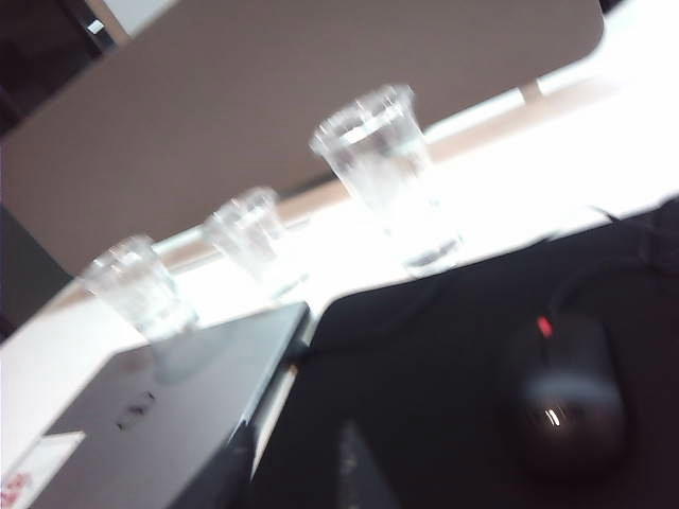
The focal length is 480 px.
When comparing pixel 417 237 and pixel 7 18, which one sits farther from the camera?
pixel 7 18

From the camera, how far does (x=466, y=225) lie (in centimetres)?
47.5

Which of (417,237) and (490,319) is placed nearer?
(490,319)

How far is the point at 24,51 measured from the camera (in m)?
2.439

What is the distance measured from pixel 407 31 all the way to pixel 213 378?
0.492 m

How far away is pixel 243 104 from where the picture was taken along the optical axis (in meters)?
0.761

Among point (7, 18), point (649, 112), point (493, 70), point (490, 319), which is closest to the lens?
point (490, 319)

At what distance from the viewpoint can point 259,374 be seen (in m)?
0.408

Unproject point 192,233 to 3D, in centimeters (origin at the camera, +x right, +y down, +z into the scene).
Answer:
(-32.0, -4.0, 101.2)

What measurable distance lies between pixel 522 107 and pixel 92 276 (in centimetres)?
58.2

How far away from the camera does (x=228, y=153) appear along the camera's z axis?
82.5 cm

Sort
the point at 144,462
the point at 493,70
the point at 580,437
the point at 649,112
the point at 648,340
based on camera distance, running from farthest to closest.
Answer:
the point at 493,70
the point at 649,112
the point at 144,462
the point at 648,340
the point at 580,437

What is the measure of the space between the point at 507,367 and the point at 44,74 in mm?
2945

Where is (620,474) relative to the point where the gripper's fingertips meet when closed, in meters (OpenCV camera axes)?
(0.131, 0.062, 0.120)

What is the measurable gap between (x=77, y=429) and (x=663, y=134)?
2.081 feet

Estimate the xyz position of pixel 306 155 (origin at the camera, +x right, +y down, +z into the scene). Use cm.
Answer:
(-6.5, -16.0, 79.1)

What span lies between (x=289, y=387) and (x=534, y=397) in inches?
8.59

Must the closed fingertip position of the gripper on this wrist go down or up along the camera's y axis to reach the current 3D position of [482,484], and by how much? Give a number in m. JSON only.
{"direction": "down", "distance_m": 0.080}

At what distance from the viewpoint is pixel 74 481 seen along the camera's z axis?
0.422m

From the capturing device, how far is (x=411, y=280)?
1.437 ft

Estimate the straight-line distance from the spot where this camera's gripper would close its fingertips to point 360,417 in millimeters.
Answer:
246

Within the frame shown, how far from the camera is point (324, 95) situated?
71.9 centimetres

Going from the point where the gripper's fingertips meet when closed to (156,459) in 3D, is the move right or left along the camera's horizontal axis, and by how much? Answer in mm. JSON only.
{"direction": "left", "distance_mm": 142}

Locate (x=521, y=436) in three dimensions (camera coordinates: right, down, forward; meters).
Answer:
(0.085, 0.088, 0.233)

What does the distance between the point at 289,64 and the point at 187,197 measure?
348 mm

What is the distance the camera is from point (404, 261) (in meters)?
0.458
